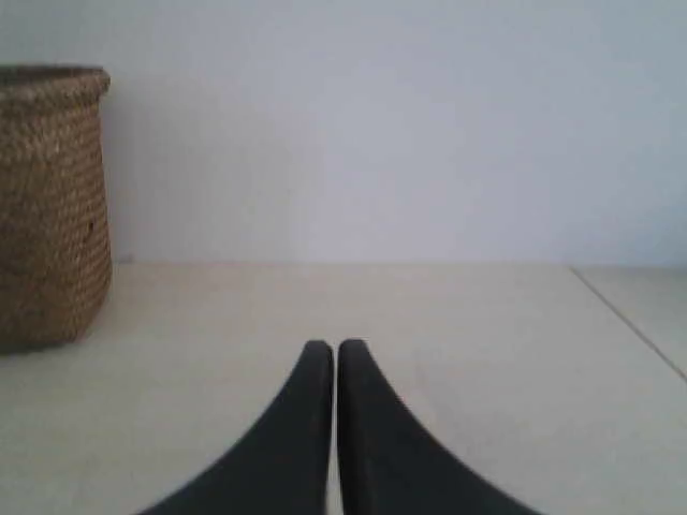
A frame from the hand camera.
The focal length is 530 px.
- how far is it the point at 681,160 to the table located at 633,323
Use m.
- About 0.24 m, straight-line.
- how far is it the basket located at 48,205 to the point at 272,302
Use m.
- About 0.25 m, straight-line.
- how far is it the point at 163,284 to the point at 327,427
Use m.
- About 0.59 m, straight-line.
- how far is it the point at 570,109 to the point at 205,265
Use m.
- About 0.49 m, straight-line.
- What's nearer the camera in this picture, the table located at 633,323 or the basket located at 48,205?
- Closer: the basket
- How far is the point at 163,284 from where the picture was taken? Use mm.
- The point at 163,284 sits about 636 mm away.
